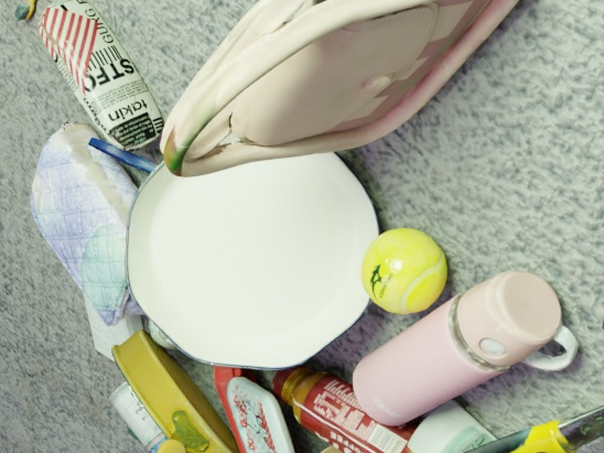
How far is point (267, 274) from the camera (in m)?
0.80
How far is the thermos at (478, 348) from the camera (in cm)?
77.4
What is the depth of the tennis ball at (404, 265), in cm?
77.1
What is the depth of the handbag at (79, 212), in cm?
106.4
